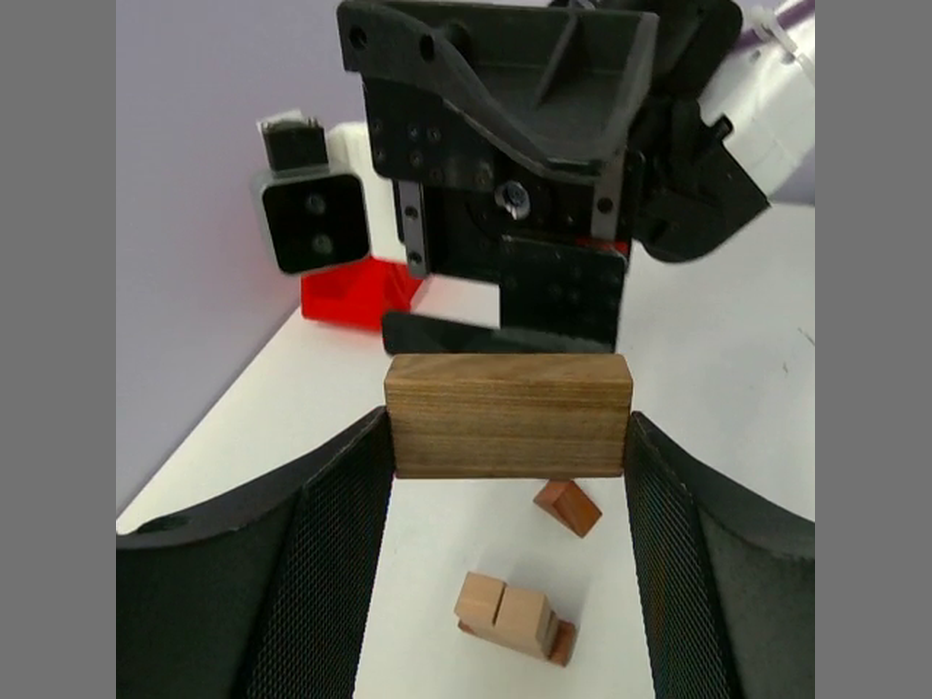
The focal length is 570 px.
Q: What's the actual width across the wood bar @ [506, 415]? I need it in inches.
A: 1.3
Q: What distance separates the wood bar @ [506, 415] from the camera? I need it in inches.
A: 5.5
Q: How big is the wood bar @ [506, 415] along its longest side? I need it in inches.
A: 2.3
